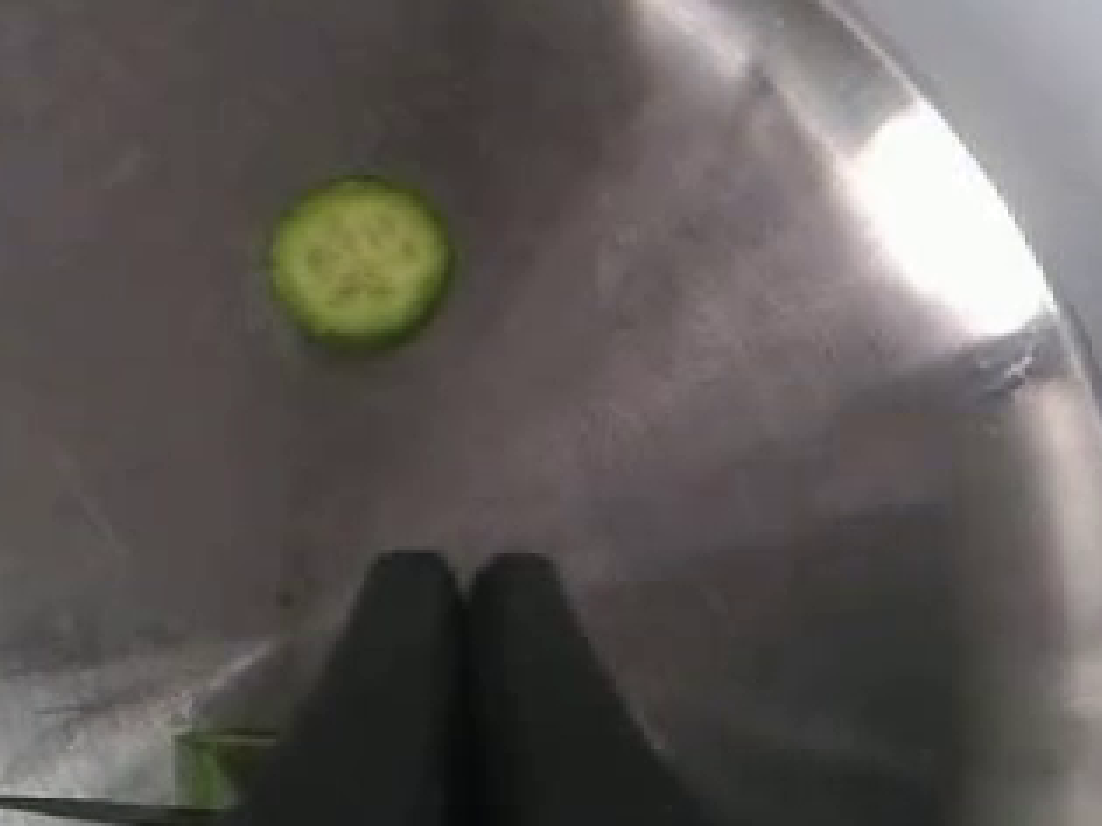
the earlier round slice @ 358,250 width: 0.027 meters
